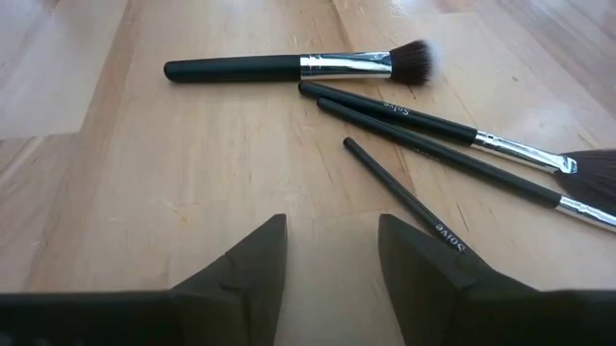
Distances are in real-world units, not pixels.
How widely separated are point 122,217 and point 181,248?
2.7cm

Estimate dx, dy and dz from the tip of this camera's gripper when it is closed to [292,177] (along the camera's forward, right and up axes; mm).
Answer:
(16, -16, 18)

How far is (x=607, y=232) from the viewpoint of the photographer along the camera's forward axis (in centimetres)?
11.3

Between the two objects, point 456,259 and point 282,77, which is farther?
point 282,77

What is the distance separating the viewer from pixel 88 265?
0.338ft

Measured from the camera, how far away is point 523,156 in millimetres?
128

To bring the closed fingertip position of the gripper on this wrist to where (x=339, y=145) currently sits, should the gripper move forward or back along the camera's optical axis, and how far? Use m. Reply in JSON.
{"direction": "forward", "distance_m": 0.027}

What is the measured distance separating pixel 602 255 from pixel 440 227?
0.057 metres

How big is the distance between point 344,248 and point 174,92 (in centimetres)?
11.3

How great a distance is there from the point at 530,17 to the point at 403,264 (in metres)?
0.214

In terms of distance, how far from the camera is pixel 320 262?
0.344 feet

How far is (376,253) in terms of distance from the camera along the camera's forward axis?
0.352ft

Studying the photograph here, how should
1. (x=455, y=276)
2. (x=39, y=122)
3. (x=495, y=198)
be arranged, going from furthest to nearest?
(x=39, y=122) → (x=495, y=198) → (x=455, y=276)

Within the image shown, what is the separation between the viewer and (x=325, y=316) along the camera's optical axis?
0.311 ft

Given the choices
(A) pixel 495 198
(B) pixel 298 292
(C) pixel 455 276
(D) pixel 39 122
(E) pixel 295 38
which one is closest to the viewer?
(C) pixel 455 276

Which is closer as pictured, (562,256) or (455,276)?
(455,276)

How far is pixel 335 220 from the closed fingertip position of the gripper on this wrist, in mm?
5

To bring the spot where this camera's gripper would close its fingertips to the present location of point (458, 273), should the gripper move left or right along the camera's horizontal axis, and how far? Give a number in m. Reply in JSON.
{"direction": "right", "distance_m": 0.022}

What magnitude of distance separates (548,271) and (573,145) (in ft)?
0.223

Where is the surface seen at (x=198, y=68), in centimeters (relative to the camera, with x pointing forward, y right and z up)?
(15.3, -5.3, 5.2)

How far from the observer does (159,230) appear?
11.1 cm

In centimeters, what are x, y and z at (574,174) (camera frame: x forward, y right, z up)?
(12.5, 10.8, 0.0)

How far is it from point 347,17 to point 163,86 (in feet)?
0.400

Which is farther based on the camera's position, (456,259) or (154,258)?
(154,258)

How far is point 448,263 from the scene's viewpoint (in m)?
0.070

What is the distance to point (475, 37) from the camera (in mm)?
188

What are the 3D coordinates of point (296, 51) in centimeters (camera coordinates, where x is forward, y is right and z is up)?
(17.7, -0.5, 7.0)
